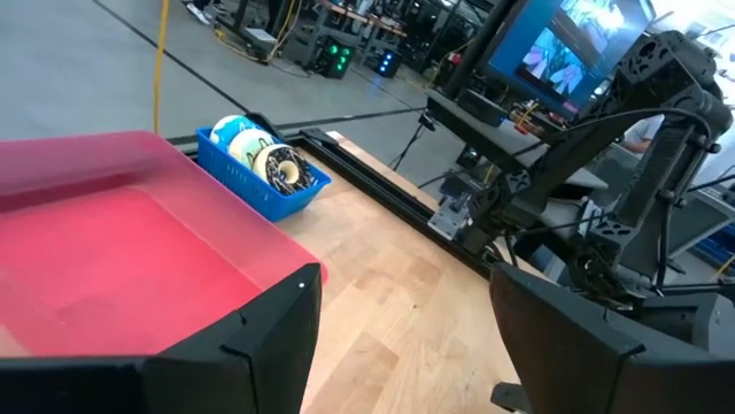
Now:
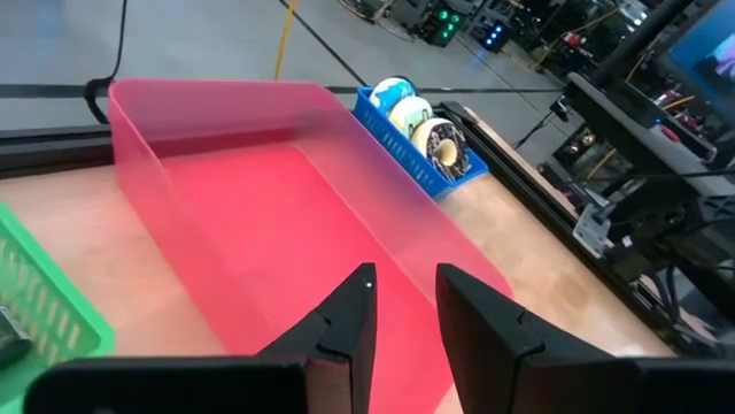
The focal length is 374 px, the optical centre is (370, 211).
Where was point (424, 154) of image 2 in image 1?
[263, 177]
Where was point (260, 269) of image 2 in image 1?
[94, 299]
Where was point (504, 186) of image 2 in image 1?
[366, 194]
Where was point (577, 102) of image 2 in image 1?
[435, 113]
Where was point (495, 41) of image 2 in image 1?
[388, 68]
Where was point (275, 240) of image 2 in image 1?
[112, 272]
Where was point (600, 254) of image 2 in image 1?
[452, 236]
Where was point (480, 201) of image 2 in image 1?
[339, 210]
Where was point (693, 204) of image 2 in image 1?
[503, 182]
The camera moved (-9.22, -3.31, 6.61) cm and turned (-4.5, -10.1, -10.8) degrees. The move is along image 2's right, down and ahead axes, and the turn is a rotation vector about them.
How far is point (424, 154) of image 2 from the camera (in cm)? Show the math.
In image 1: (263, 177)
Lens distortion: small
Without the rotation = (263, 177) rotated by (4.5, 10.1, 10.8) degrees = (341, 136)
Parallax in x = 341 - 424 = -83 px
Pixels from centre = 341 - 370 = -29 px
Depth = (focal length * move right - pixels from centre * move ahead) / parallax = (374 * (-9.22) - (-29) * 6.61) / (-83) = (-3448.28 - (-191.69)) / (-83) = -3256.59 / (-83) = 39.2 cm
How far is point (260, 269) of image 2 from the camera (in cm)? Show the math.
In image 1: (94, 299)
Lens distortion: small
Without the rotation = (94, 299) rotated by (4.5, 10.1, 10.8) degrees = (179, 220)
Parallax in x = 179 - 260 = -81 px
Pixels from centre = 179 - 370 = -191 px
Depth = (focal length * move right - pixels from centre * move ahead) / parallax = (374 * (-9.22) - (-191) * 6.61) / (-81) = (-3448.28 - (-1262.51)) / (-81) = -2185.77 / (-81) = 27.0 cm
